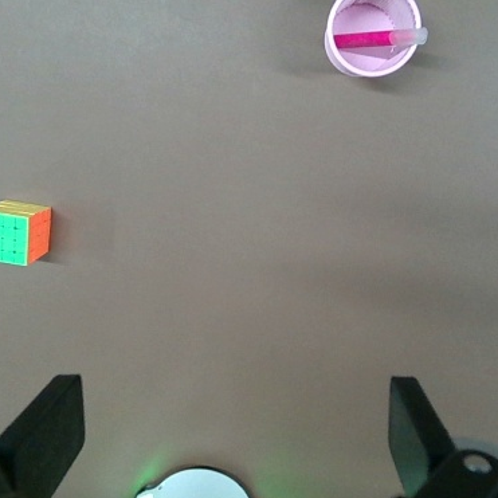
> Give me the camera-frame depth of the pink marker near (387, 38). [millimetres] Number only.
516
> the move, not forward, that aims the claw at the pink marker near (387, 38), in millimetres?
126 right, 204 up
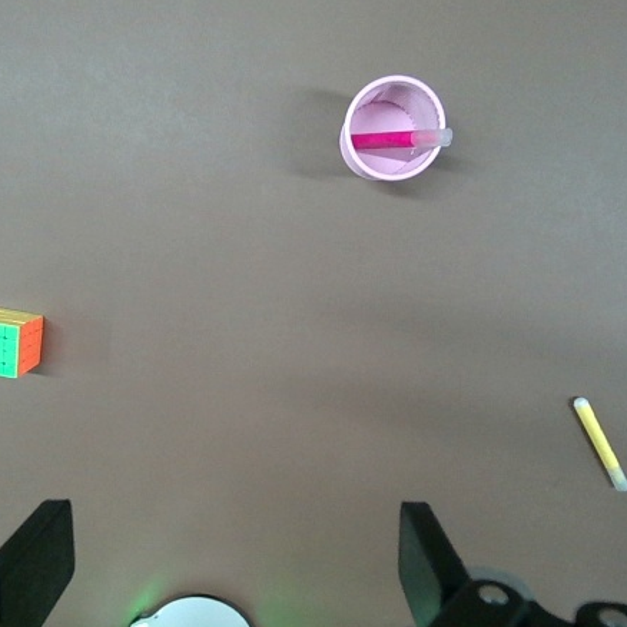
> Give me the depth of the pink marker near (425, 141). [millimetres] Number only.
493
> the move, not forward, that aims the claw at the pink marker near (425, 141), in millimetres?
147 right, 198 up
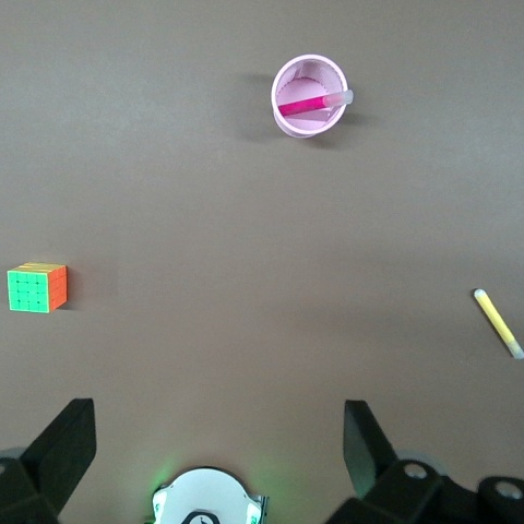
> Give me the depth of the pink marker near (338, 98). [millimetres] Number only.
492
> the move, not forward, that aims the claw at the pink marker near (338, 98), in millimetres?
117 right, 229 up
